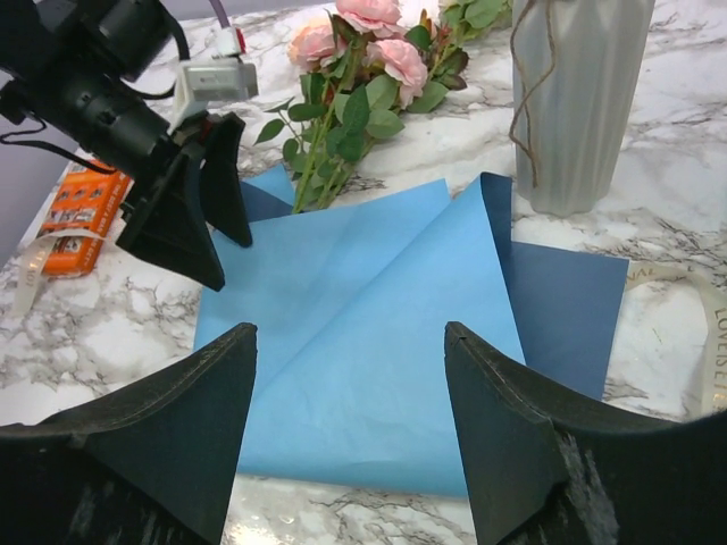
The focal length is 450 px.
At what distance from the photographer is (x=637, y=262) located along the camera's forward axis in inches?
14.66

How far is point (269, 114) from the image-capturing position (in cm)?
60.5

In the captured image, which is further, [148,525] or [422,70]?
[422,70]

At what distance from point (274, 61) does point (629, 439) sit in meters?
0.712

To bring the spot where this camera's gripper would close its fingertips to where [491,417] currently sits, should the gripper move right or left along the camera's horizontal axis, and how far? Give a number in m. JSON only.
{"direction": "right", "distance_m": 0.032}

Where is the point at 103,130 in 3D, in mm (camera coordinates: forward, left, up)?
(326, 194, 107)

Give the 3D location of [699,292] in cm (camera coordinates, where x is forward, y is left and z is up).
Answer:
(34.8, -26.3, -1.4)

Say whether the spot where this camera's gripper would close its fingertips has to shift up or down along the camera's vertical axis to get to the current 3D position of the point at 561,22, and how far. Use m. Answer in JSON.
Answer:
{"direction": "up", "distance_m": 0.162}

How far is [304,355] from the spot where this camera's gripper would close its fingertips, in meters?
0.244

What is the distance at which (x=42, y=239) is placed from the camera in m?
0.572

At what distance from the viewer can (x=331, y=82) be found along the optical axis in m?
0.507

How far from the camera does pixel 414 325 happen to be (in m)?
0.346

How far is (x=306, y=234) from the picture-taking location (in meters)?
0.485

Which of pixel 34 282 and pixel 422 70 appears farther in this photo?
pixel 34 282

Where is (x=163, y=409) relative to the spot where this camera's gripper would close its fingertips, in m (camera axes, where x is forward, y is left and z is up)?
(-0.067, 0.032, -0.005)

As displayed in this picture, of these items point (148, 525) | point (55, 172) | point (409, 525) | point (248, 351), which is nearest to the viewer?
point (148, 525)

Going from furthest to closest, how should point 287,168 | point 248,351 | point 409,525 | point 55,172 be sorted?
point 55,172 > point 287,168 > point 409,525 > point 248,351

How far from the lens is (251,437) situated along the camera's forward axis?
1.204ft

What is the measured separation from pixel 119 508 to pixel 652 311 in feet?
1.282

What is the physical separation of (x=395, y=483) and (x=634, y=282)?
0.826 ft

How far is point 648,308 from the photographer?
355 millimetres

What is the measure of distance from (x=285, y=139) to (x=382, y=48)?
0.565 feet

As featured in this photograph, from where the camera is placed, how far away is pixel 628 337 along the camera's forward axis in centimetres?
35.1

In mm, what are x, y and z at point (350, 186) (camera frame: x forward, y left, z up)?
(505, 18, 100)

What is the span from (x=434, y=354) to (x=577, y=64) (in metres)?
0.211

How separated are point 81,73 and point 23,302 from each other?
411mm
